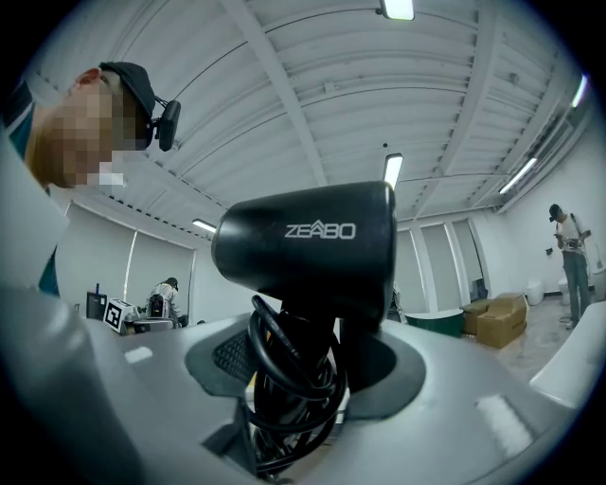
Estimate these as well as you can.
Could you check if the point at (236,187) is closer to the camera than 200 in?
Yep
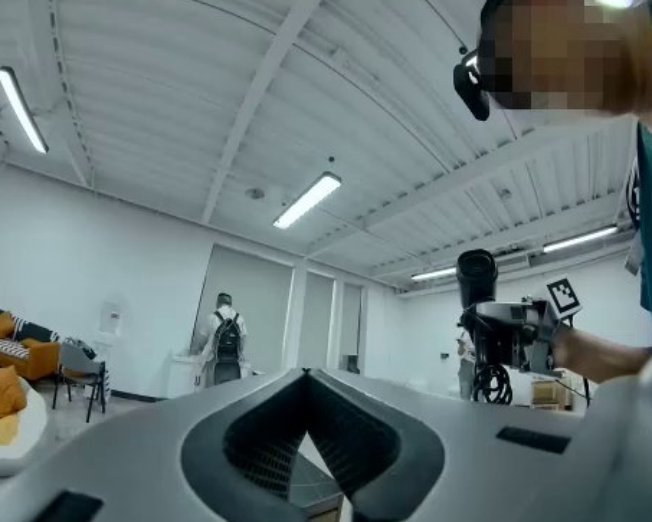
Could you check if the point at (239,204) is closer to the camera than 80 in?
Nope
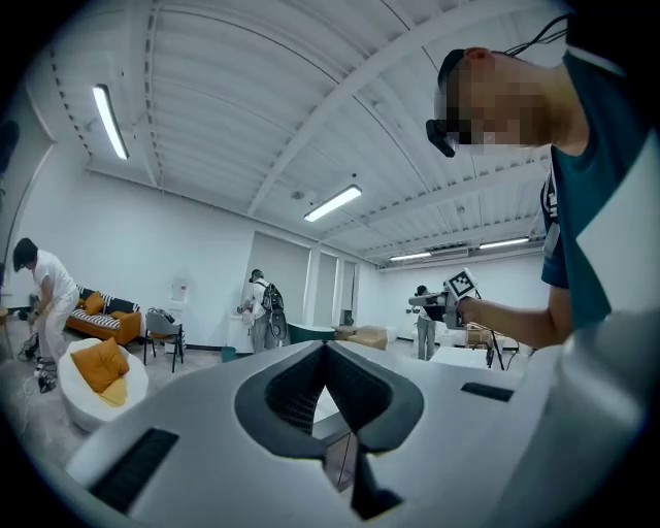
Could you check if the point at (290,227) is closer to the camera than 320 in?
Yep
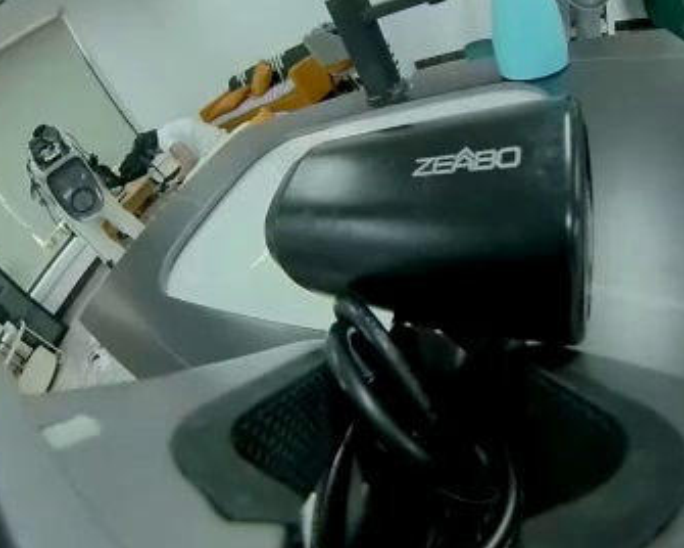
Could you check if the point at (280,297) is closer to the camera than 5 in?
Nope
